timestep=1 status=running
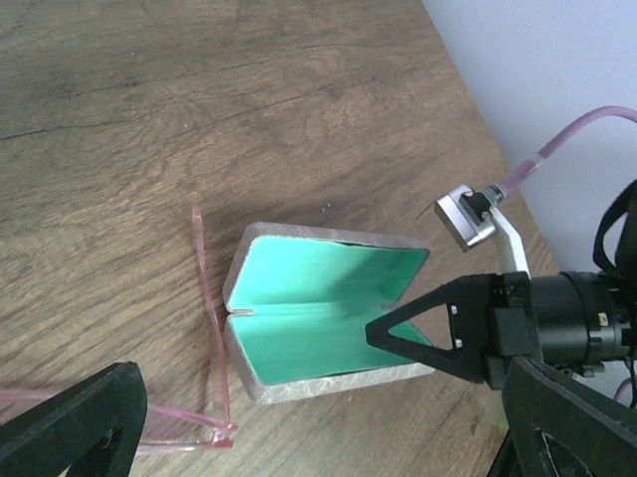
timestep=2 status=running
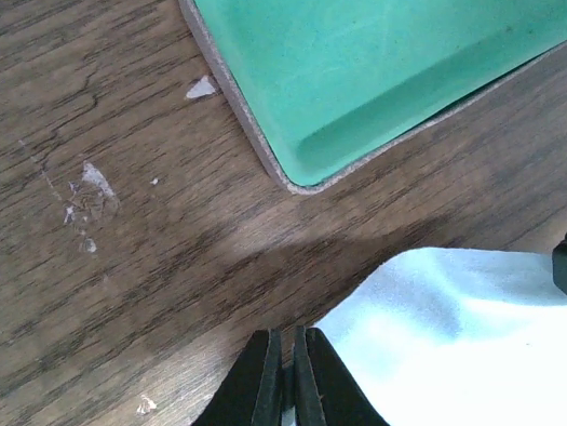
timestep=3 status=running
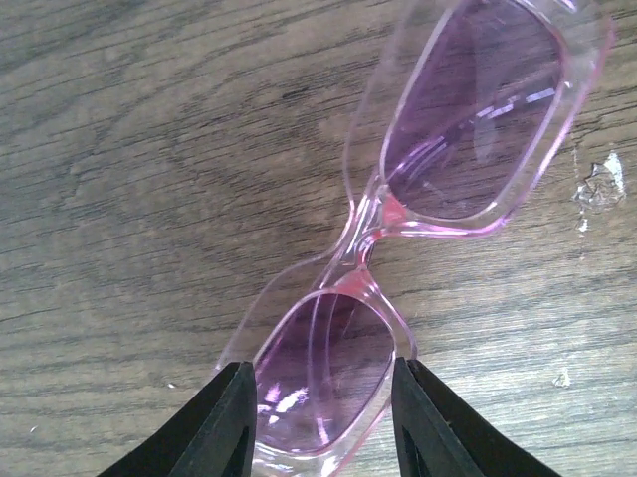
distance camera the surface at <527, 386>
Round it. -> 0.12 m.
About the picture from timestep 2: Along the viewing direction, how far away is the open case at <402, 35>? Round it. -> 0.13 m.
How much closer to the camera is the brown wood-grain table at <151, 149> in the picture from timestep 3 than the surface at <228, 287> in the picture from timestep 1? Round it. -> 0.14 m.
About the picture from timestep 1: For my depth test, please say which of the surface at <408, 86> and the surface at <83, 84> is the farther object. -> The surface at <408, 86>.
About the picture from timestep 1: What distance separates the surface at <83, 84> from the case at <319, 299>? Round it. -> 0.22 m.
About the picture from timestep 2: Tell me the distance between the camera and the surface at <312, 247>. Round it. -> 0.13 m.
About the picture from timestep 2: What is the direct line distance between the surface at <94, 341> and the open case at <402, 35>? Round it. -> 0.13 m.
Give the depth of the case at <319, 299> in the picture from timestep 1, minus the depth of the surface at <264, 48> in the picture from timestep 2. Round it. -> 0.19 m.
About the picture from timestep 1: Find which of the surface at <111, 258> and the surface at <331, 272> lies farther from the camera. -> The surface at <331, 272>.
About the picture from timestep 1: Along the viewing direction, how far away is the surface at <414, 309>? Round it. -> 0.26 m.
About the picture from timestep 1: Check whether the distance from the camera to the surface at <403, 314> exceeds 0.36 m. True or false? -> False.
